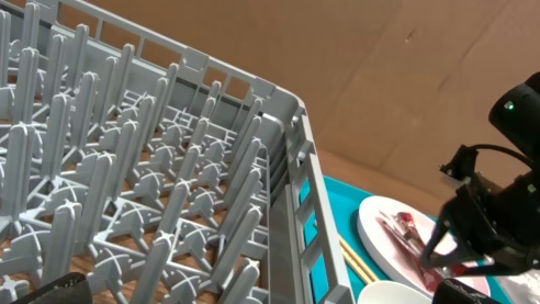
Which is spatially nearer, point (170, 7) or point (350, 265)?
point (350, 265)

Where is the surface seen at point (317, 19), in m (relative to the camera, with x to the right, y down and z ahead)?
(0.070, -0.195, 0.532)

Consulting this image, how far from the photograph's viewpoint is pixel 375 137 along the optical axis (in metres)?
0.629

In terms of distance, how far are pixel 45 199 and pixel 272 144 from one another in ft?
0.914

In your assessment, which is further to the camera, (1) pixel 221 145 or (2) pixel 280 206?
(1) pixel 221 145

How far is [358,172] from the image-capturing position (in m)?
0.610

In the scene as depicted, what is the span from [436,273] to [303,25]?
379 millimetres

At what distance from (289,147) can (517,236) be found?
23.8cm

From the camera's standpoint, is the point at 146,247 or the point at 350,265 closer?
the point at 146,247

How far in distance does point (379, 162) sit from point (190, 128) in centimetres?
36.7

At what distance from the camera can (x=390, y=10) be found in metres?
0.529

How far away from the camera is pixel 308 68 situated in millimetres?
567

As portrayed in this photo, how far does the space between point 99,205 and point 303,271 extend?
0.151 meters

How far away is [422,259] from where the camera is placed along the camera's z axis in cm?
40.5

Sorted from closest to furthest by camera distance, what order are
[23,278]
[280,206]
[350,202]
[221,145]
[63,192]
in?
[23,278] < [63,192] < [280,206] < [221,145] < [350,202]

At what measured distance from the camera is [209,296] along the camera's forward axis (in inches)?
10.82

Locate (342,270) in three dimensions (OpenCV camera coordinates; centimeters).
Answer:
(4.4, 7.2, 21.5)

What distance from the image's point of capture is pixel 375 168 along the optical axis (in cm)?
65.9

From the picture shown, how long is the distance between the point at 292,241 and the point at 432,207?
436mm

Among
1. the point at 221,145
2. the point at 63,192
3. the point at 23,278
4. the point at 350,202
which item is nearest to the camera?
the point at 23,278

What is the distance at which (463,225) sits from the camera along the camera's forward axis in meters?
0.355

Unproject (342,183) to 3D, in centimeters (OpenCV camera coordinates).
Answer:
(10.5, 4.6, 51.4)

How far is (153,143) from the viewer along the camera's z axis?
39.7 cm
